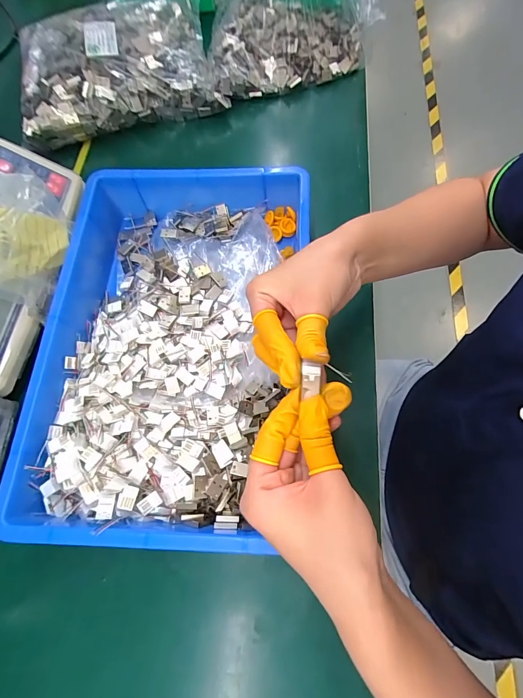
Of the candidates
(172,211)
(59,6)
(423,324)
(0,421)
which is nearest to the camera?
(0,421)

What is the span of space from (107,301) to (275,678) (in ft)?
1.219

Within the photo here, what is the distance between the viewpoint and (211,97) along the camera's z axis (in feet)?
1.539

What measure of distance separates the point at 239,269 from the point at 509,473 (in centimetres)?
30.2

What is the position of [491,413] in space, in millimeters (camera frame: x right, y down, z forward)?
(156, 43, 229)

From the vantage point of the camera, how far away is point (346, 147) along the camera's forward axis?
1.805 feet

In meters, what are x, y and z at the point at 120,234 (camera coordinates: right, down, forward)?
(-0.171, -0.140, 0.424)

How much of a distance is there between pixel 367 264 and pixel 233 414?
0.175 metres

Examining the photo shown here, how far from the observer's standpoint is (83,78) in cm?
45.1

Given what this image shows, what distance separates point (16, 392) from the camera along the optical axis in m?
0.358

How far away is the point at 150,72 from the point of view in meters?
0.462

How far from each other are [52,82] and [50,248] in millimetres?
260

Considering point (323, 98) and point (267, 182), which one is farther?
point (323, 98)

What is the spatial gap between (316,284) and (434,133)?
1.682 meters

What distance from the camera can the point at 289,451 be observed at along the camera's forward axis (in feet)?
0.728

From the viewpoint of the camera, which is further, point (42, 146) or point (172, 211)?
point (42, 146)

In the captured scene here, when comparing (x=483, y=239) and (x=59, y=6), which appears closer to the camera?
(x=483, y=239)

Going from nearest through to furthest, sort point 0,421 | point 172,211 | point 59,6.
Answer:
point 0,421
point 172,211
point 59,6

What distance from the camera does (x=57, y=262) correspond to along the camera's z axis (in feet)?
1.224

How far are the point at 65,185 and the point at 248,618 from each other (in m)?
0.491

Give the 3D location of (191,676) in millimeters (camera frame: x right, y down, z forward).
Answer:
(-55, 259, 277)

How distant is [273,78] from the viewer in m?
0.489

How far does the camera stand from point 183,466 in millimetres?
302
